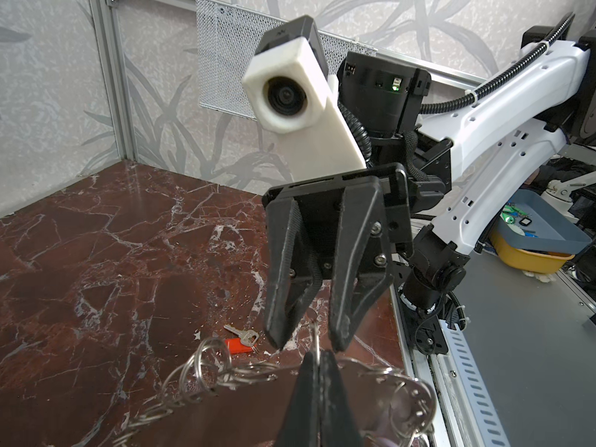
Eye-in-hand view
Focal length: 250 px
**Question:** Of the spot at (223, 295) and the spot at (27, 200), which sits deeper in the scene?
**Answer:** The spot at (27, 200)

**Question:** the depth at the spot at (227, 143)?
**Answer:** Around 28.3 inches

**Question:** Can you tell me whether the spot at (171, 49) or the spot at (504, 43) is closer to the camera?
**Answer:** The spot at (504, 43)

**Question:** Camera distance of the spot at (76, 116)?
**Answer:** Around 24.1 inches

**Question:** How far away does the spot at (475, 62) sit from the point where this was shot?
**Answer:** Around 20.9 inches

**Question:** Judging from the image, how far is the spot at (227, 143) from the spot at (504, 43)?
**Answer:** Around 27.4 inches

